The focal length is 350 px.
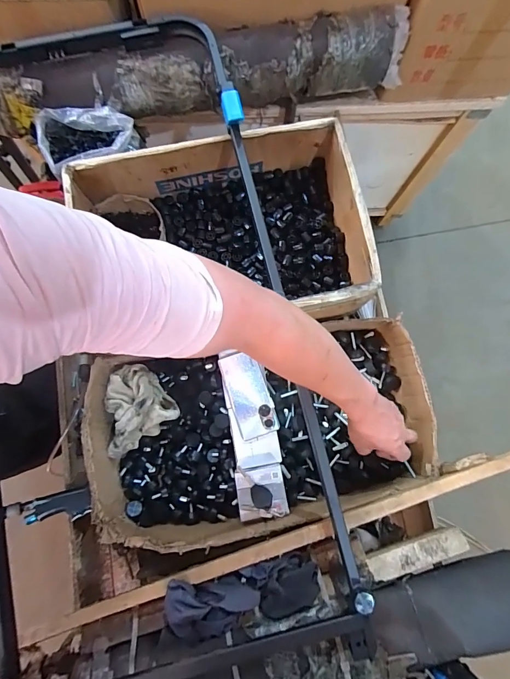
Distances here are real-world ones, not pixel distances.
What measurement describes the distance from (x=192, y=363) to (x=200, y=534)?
11.74 inches

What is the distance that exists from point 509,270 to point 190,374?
1.506 m

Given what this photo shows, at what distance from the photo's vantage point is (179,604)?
0.490 metres

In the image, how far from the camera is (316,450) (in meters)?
0.512

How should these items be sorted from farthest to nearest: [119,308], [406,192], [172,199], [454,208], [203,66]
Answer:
[454,208] → [406,192] → [172,199] → [203,66] → [119,308]

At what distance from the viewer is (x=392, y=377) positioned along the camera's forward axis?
69.9 centimetres

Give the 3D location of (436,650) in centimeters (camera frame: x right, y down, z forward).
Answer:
(25.4, 43.5, 49.0)

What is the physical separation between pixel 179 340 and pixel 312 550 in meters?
0.452

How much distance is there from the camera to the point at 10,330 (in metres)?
0.204

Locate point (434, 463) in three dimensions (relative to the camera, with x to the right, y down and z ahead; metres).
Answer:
(0.304, 0.210, 0.594)

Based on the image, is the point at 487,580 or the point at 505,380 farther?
the point at 505,380

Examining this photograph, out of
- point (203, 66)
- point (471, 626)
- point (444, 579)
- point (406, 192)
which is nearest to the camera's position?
point (471, 626)

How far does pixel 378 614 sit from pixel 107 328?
1.807 ft

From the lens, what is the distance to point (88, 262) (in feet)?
0.755

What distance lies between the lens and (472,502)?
4.620 ft

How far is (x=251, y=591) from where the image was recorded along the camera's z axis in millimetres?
504

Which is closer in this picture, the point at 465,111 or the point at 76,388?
the point at 76,388

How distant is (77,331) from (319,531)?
47.0 cm

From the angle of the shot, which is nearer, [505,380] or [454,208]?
[505,380]

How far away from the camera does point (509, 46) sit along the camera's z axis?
29.77 inches

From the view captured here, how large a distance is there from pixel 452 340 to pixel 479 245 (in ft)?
1.440

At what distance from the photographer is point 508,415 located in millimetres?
1333

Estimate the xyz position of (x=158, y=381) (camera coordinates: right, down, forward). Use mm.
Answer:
(-186, 82, 680)
